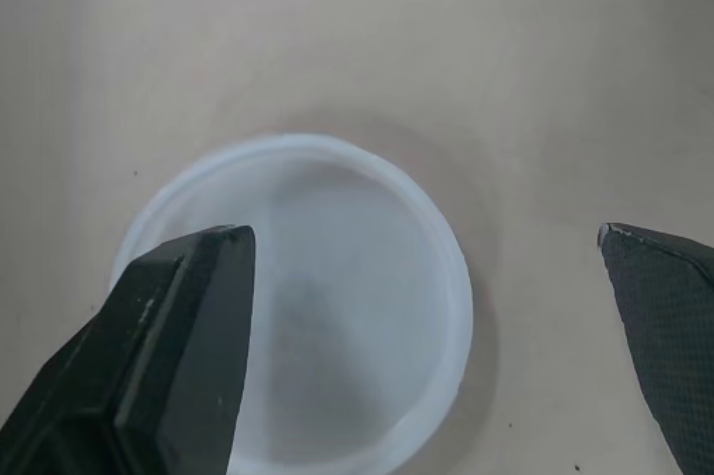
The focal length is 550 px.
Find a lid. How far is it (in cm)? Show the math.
Position in the image: (305, 328)
Edges: (218, 150), (398, 467)
Span in the image = √((398 - 218)² + (467 - 150)²) = 365 px
Real span ≈ 7.3 cm
Distance from the camera = focal length × real span / span in the image = 550 × 7.3 / 365 = 11.0 cm
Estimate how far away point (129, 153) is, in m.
0.12
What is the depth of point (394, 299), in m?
0.11
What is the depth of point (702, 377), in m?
0.07
